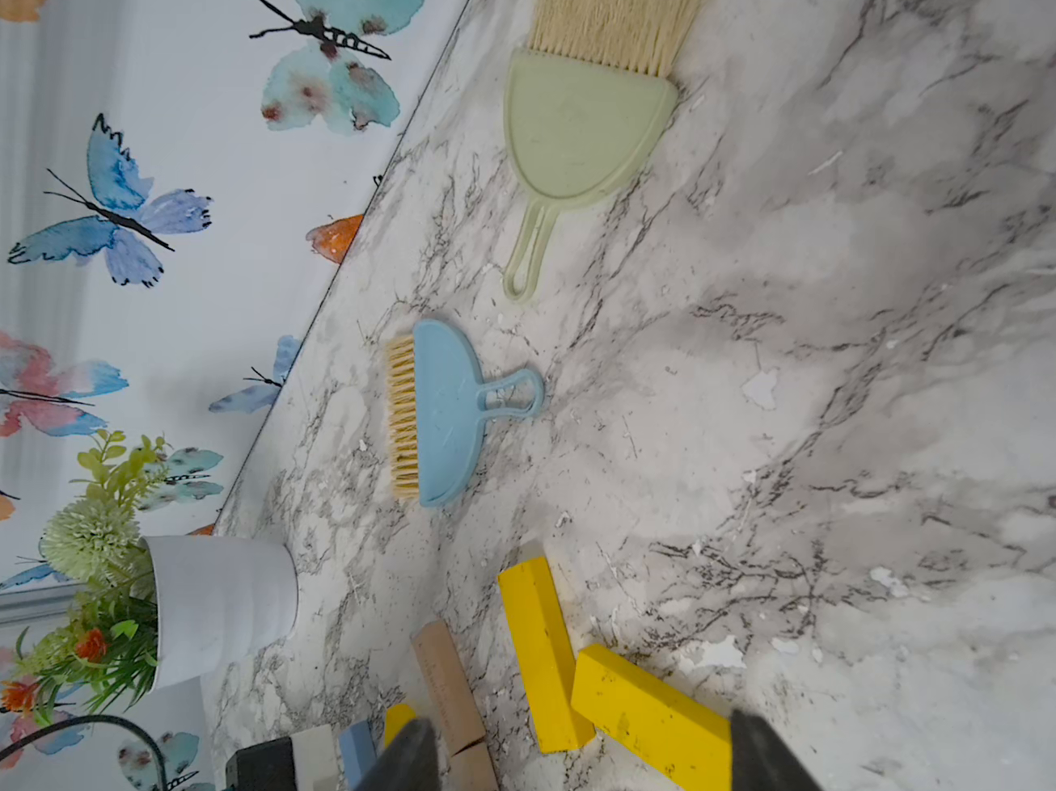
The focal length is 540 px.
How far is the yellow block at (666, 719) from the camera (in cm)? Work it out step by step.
True size ≈ 3.5 cm
Edge pixels: (640, 757), (684, 695)
Apparent size = √((684 − 640)² + (757 − 695)²) = 76 px
Distance from the camera = focal length × true size ÷ apparent size = 540 × 3.5 ÷ 76 = 24.9 cm
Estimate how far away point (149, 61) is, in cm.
34.5
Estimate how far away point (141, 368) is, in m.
0.530
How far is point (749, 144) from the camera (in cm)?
22.6
